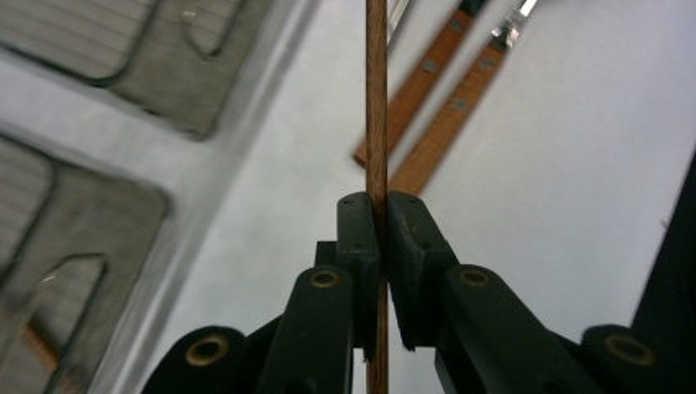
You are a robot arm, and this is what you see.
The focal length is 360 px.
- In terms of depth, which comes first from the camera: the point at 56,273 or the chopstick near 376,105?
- The chopstick near 376,105.
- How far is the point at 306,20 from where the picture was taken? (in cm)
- Around 20.2 cm.
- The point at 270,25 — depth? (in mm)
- Around 202 mm.
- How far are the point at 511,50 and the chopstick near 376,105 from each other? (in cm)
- Around 14.4 cm.
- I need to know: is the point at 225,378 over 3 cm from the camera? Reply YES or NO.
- YES.
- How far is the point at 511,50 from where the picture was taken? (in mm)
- Around 193 mm.
